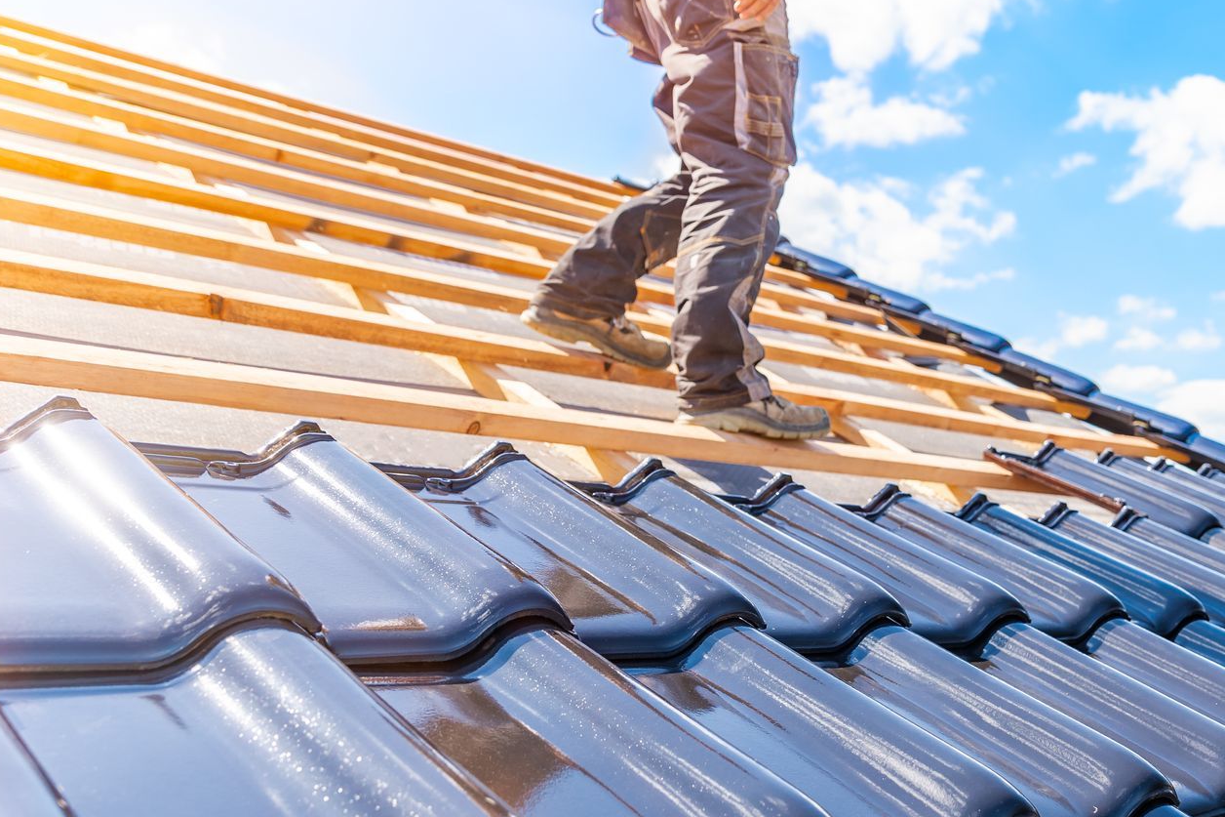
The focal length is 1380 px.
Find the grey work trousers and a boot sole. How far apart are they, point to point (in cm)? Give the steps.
Grey work trousers: at (711, 169), depth ≈ 239.6 cm
Boot sole: at (752, 428), depth ≈ 238.1 cm
Offset across the image ≈ 45.4 cm
Depth offset = 239.6 - 238.1 = 1.5 cm
Straight-line distance = √(offset across the image² + depth offset²) = √(45.4² + 1.5²) = 45.4 cm
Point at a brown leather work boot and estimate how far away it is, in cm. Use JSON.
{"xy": [766, 420], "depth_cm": 238.2}
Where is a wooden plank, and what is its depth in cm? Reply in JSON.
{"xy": [412, 407], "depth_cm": 194.0}
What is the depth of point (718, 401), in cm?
236.9
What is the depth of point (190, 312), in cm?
212.3
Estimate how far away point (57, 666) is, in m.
1.059
